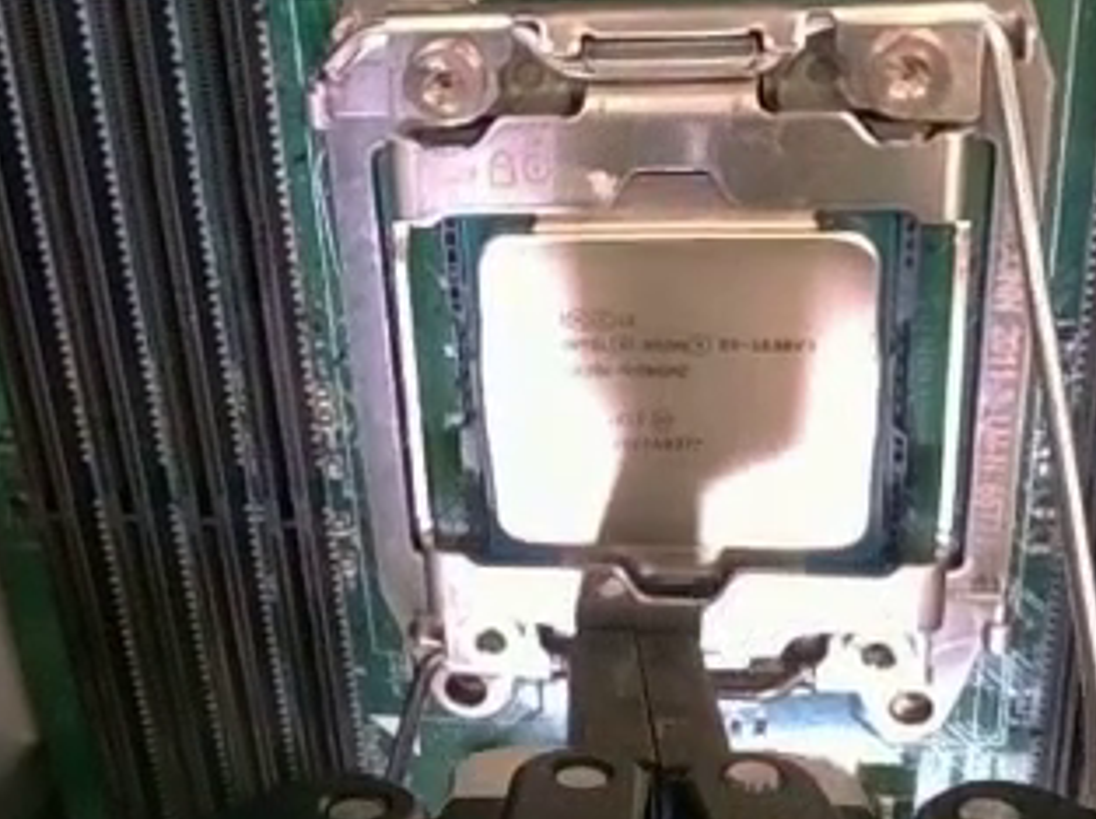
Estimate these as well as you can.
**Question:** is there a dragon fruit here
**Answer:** no

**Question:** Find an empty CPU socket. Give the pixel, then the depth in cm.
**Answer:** no empty CPU socket in this image

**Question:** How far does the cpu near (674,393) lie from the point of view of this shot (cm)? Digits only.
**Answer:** 15.0

